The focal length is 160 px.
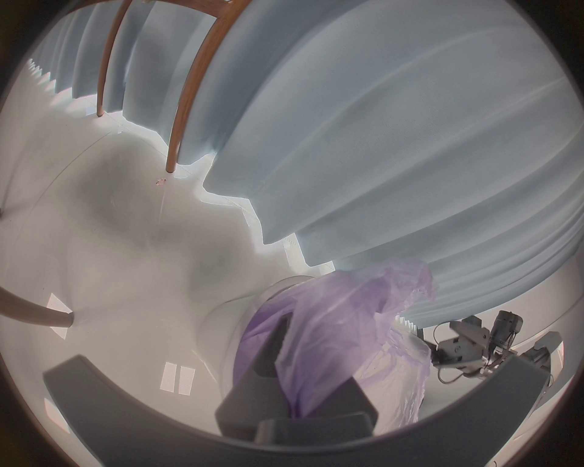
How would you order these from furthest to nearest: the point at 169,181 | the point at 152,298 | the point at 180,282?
the point at 169,181 → the point at 180,282 → the point at 152,298

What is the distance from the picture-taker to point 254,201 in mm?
467

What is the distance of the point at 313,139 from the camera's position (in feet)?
1.027

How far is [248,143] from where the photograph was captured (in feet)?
0.914

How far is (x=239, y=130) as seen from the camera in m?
0.250

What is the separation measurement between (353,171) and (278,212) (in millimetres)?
210

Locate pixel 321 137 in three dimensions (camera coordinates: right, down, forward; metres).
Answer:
(0.063, -0.205, 0.300)

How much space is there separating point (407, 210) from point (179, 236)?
54.2cm

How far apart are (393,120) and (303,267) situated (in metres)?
0.508

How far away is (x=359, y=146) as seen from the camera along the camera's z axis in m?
0.254

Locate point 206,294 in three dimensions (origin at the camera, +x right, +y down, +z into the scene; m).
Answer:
(-0.195, 0.138, 0.320)

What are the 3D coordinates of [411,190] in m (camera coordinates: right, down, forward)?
(0.280, -0.103, 0.307)

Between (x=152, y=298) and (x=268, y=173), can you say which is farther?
(x=268, y=173)

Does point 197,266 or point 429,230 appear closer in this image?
point 197,266

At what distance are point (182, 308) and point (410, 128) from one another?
54.6cm

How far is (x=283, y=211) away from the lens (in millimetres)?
393

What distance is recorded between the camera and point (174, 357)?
217 mm

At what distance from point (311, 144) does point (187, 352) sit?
1.707ft

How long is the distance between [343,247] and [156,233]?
0.481 meters

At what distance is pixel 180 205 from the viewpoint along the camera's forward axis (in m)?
0.347

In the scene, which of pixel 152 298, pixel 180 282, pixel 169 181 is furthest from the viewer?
pixel 169 181

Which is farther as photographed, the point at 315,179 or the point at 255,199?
the point at 255,199

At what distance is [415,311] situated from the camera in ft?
3.031
